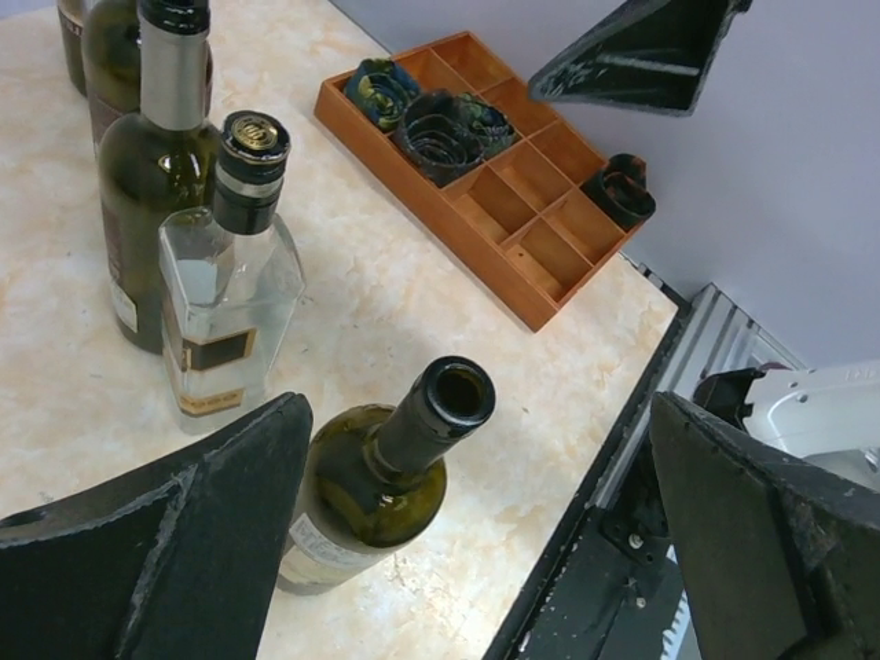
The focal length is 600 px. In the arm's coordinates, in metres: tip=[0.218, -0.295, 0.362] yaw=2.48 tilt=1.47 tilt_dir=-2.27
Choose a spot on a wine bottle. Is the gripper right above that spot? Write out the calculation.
Wine bottle: at (371, 491)
Where the gripper would land: (339, 562)
Error right in the picture ~ 0.005 m
Error up in the picture ~ 0.024 m
Picture right, in the arm's axes = (cos(yaw), sin(yaw)) = (cos(2.48), sin(2.48)) = (-0.789, 0.614)
Picture up, in the arm's axes = (-sin(yaw), cos(yaw)) = (-0.614, -0.789)
Move = error right * picture right + error up * picture up = 0.005 * (-0.789, 0.614) + 0.024 * (-0.614, -0.789) = (-0.019, -0.016) m
Target = tip + move = (0.218, -0.295) + (-0.019, -0.016) = (0.199, -0.311) m
Length of the move = sqrt((-0.019)**2 + (-0.016)**2) = 0.025 m
Lined up (within 0.02 m)? 0.025 >= 0.02, so no
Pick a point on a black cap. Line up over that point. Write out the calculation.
Black cap: at (255, 136)
Where the gripper would land: (339, 562)
Error right in the picture ~ -0.077 m
Error up in the picture ~ 0.139 m
Picture right, in the arm's axes = (cos(yaw), sin(yaw)) = (cos(2.48), sin(2.48)) = (-0.789, 0.614)
Picture up, in the arm's axes = (-sin(yaw), cos(yaw)) = (-0.614, -0.789)
Move = error right * picture right + error up * picture up = -0.077 * (-0.789, 0.614) + 0.139 * (-0.614, -0.789) = (-0.025, -0.157) m
Target = tip + move = (0.218, -0.295) + (-0.025, -0.157) = (0.193, -0.452) m
Length of the move = sqrt((-0.025)**2 + (-0.157)**2) = 0.159 m
Lined up already (within 0.02 m)? 0.159 >= 0.02, so no
